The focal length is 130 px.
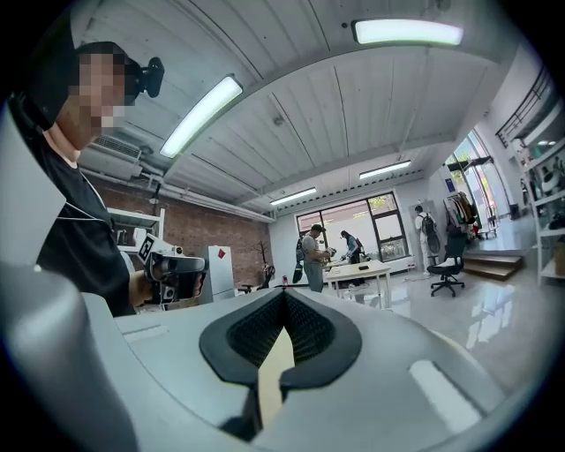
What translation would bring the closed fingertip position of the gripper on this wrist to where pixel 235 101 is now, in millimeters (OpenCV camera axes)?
(-498, -1266, 919)

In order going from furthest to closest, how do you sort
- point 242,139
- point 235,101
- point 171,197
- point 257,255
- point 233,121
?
1. point 257,255
2. point 171,197
3. point 242,139
4. point 233,121
5. point 235,101

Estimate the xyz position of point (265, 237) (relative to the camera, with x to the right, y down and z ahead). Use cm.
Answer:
(-73.6, 61.8, 483.8)

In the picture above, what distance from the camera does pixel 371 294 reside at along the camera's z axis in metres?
2.408

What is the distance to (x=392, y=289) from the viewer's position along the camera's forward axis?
89.60 inches

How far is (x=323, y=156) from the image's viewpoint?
2.343m

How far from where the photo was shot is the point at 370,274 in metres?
1.694

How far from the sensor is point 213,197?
3.185 metres

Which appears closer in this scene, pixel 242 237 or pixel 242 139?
pixel 242 139

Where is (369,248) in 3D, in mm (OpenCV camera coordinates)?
(2678, 874, 3794)

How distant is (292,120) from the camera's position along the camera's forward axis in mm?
1527

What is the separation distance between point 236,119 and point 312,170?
1766 mm

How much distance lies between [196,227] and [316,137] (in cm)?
287.3

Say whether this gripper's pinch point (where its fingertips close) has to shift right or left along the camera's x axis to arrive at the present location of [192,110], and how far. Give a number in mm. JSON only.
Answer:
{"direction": "left", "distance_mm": 818}

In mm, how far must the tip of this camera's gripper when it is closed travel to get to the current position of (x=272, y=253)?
5051

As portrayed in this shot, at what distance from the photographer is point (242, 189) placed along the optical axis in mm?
3105

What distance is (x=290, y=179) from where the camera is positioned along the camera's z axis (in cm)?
286.9

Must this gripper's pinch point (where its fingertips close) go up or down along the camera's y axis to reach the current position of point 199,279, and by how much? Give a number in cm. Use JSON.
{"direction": "down", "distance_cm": 8.0}

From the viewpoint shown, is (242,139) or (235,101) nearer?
(235,101)

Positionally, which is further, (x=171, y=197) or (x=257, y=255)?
(x=257, y=255)

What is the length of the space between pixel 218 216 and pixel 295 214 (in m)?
2.683

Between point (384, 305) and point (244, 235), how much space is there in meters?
3.774

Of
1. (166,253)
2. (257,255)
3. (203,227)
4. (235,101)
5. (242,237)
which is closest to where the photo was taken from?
(166,253)

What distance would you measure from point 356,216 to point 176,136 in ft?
15.503

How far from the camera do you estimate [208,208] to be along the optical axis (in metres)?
2.929

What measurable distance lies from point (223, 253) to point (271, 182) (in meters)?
1.857

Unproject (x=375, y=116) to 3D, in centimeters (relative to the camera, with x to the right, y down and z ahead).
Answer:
(133.9, -154.7, 144.5)
